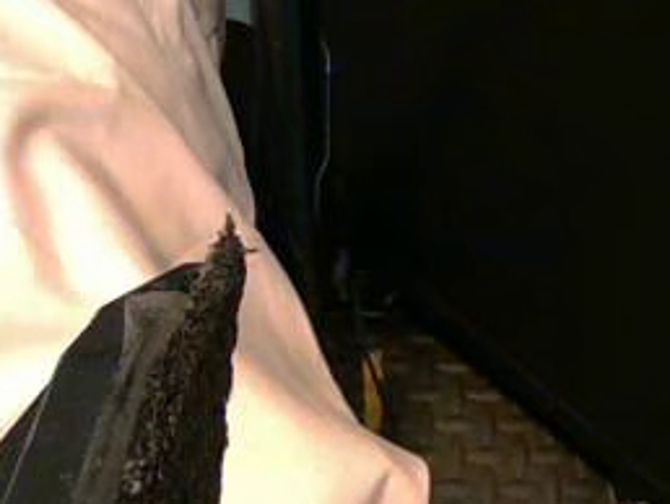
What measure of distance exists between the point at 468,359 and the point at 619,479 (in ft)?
0.524

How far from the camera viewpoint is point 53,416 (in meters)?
0.082

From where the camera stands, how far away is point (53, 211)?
0.280m

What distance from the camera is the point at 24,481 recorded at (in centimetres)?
7.8

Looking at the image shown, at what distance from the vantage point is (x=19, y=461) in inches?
3.13

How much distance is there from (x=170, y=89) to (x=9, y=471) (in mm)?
298

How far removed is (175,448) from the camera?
8.7cm

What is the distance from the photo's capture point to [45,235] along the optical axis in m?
0.275

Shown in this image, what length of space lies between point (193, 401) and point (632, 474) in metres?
0.791

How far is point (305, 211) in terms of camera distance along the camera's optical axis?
19.25 inches

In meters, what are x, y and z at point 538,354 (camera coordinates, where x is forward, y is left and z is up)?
(0.780, -0.152, -0.075)

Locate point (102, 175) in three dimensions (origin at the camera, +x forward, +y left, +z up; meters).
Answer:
(0.297, 0.065, 0.022)

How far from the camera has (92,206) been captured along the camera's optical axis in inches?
11.16

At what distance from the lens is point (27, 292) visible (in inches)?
10.40

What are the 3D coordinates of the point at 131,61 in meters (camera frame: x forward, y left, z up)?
(0.351, 0.068, 0.064)

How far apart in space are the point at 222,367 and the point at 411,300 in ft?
2.654
